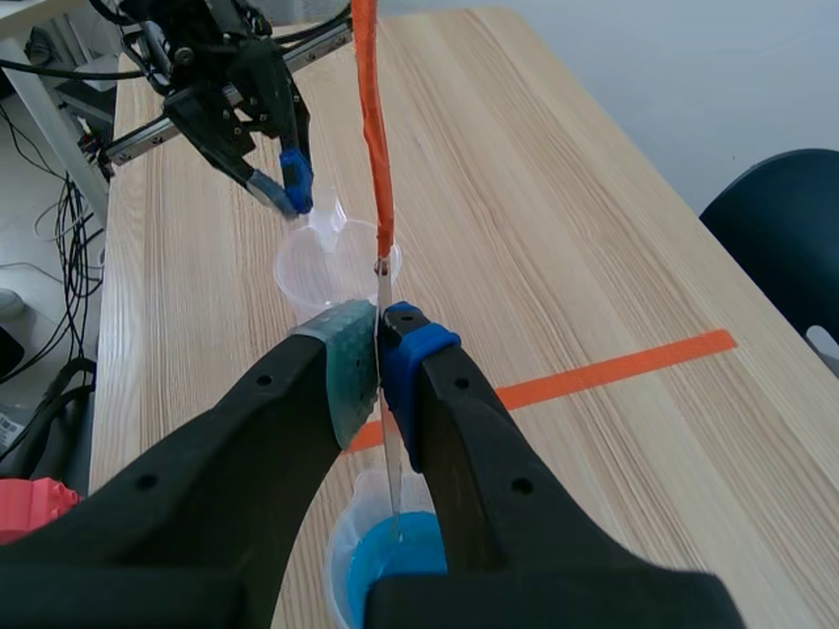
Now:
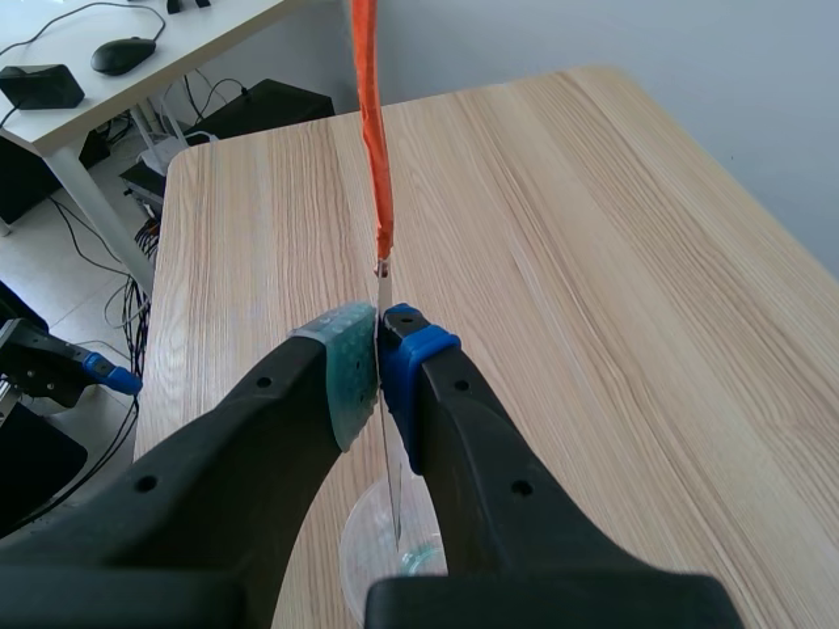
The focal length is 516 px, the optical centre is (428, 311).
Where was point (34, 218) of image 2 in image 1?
out of view
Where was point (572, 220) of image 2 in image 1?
[463, 115]
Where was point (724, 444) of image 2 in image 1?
[553, 253]
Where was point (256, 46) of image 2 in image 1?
out of view
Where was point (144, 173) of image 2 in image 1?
[81, 87]
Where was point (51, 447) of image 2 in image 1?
out of view
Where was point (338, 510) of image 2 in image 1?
[273, 291]
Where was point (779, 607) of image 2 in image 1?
[572, 337]
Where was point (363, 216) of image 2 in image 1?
hidden
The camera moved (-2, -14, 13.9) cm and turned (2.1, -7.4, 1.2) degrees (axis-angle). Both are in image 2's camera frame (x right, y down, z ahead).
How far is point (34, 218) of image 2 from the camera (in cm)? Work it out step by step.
Match in image 1: out of view, so can't triangulate
Estimated depth: about 175.9 cm
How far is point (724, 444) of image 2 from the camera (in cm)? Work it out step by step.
Match in image 1: (553, 253)
Lens distortion: small
Without the rotation = (553, 253) rotated by (-2.1, 7.4, -1.2) degrees = (625, 267)
Disparity in y = 267 - 444 = -177 px
Pixels from centre = 267 - 311 = -44 px
Depth = (focal length * move down - pixels from centre * move ahead) / disparity = (516 * (-14) - (-44) * 13.9) / (-177) = (-7224 - (-611.6)) / (-177) = -6612.4 / (-177) = 37.4 cm
